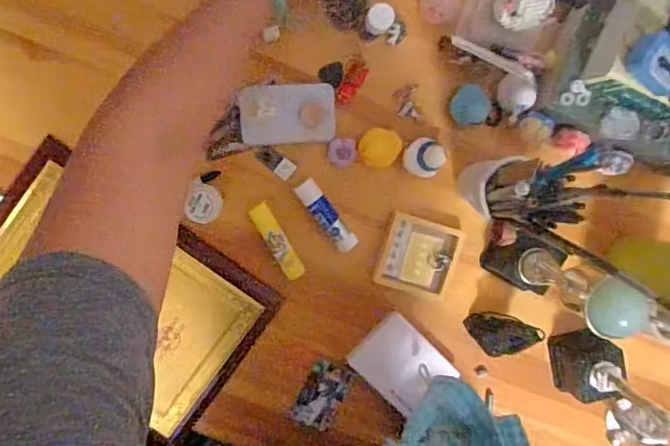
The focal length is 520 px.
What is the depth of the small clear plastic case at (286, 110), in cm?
59.6
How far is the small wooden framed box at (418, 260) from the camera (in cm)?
62.5
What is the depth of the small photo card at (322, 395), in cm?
64.7
